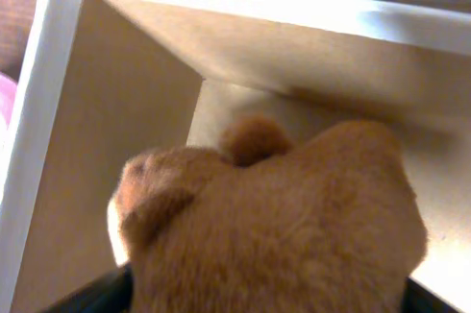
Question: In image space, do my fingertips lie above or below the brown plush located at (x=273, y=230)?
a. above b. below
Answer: b.

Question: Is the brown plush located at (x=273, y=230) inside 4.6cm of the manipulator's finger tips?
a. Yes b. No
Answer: a.

